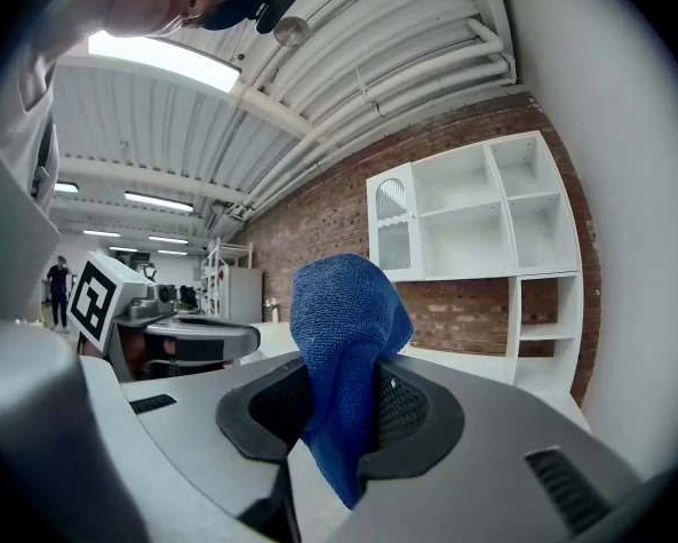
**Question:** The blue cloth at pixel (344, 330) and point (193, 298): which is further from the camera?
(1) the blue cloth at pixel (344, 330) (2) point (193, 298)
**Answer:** 2

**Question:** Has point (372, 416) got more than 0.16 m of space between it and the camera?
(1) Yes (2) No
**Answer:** 2

